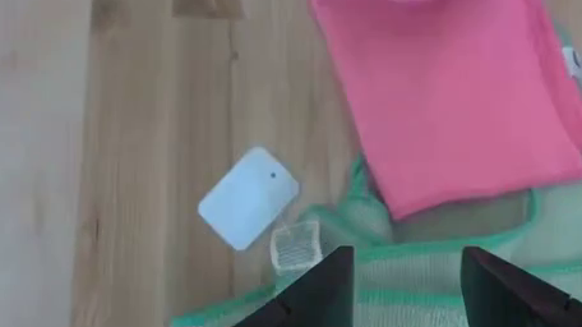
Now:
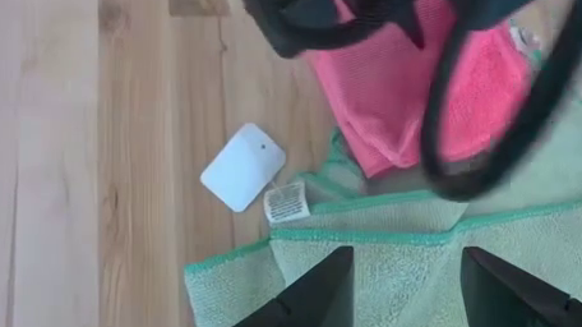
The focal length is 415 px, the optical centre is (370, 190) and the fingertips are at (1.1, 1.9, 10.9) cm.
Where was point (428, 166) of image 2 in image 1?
[468, 208]
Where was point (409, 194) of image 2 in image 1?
[443, 244]
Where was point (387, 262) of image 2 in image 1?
out of view
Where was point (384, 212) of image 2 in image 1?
[414, 266]
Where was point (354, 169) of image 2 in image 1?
[379, 209]
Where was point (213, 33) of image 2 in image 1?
[223, 39]
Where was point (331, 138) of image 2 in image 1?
[353, 170]
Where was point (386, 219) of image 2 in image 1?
[415, 276]
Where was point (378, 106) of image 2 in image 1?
[411, 128]
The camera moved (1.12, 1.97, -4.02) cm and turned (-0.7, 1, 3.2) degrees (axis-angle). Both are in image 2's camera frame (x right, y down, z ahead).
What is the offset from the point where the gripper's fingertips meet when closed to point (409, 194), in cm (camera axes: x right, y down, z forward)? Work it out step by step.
Match in image 1: (443, 244)
Lens distortion: small
With the camera's turn undone = (443, 244) rotated by (0.7, -1, -3.2) degrees = (438, 235)
Shift in y = 235 − 194 = 41 px
Pixels from centre = 235 − 190 = 45 px
Depth = (focal length × move down − pixels from centre × move ahead) / shift = (415 × 1.97 − 45 × (-4.02)) / 41 = (817.55 − (-180.9)) / 41 = 998.45 / 41 = 24.4 cm
Right of the camera = (x − centre x) × depth / focal length = (409 − 370) × 24.4 / 415 = 2.3 cm
Down from the camera = (y − centre y) × depth / focal length = (194 − 190) × 24.4 / 415 = 0.2 cm
Offset = (right, down, depth) − fingertips = (2.3, 0.2, 24.4) − (1.1, 1.9, 10.9) = (1.2, -1.7, 13.5) cm
Between the fingers? no
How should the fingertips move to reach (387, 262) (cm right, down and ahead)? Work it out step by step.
Match in image 1: out of view, so can't triangulate
Depth ≈ 25.4 cm
Right of the camera = (x − centre x) × depth / focal length = (387 − 370) × 25.4 / 415 = 1.0 cm
Down from the camera = (y − centre y) × depth / focal length = (262 − 190) × 25.4 / 415 = 4.4 cm
Offset = (right, down, depth) − fingertips = (1.0, 4.4, 25.4) − (1.1, 1.9, 10.9) = (-0.1, 2.5, 14.5) cm
Between the fingers? no
